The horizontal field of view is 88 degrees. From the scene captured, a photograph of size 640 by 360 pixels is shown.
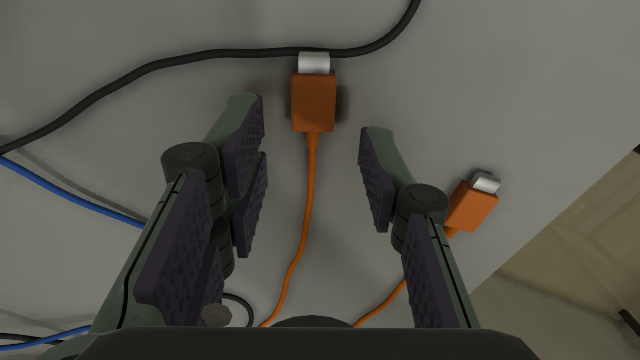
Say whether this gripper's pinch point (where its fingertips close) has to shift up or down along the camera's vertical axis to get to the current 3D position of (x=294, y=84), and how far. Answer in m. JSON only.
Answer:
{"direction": "up", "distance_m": 0.037}

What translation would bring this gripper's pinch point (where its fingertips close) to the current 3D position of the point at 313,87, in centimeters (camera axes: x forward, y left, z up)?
(2.0, 0.0, 3.6)

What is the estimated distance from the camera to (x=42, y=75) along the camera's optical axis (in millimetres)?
160

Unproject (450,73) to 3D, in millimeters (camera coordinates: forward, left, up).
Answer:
(163, -63, 52)

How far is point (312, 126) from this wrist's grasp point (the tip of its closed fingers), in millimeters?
37

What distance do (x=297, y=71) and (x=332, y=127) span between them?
0.031 meters

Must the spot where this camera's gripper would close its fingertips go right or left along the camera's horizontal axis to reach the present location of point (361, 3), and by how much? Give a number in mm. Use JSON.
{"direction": "right", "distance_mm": 21}

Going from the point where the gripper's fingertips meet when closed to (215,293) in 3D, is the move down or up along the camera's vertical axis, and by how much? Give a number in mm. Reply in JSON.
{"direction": "down", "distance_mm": 39}

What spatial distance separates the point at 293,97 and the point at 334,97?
0.75 inches

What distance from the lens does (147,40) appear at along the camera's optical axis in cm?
15.2

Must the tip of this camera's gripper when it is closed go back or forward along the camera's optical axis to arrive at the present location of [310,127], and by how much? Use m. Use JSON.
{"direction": "forward", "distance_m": 0.031}

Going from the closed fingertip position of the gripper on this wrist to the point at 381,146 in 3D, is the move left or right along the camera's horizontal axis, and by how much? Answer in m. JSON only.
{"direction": "right", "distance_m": 0.026}

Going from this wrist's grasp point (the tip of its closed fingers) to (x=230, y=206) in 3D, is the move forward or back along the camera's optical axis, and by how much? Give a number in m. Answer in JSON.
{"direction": "back", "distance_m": 0.018}

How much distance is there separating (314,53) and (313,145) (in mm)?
45

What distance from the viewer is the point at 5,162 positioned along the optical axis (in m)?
0.168

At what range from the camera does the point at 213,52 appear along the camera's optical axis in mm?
152

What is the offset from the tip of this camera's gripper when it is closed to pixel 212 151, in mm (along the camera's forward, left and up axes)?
(-41, 26, 2)

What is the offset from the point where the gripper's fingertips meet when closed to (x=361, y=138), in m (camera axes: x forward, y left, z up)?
(0.010, -0.021, 0.012)

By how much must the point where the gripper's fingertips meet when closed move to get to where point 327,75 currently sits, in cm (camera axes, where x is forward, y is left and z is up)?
(1.9, -0.6, 4.1)

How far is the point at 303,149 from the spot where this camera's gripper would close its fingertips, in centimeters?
5.3
